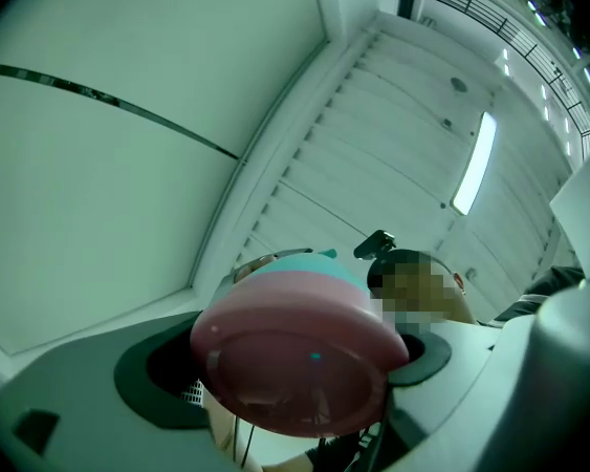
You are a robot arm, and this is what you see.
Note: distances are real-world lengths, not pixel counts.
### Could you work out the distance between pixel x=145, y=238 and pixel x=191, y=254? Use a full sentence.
Measured in 3D, the distance from pixel x=145, y=238 to pixel x=191, y=254 is 67 cm.

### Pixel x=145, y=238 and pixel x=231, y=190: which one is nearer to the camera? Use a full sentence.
From the camera's viewpoint, the closer of pixel x=145, y=238 and pixel x=231, y=190 is pixel x=145, y=238.

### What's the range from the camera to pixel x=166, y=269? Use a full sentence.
The distance from the camera to pixel x=166, y=269 is 134 cm.

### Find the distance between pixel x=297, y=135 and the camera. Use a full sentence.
From where the picture was taken, pixel x=297, y=135 is about 152 cm away.

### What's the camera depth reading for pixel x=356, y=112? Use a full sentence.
In this image, the depth of pixel x=356, y=112 is roughly 144 cm.

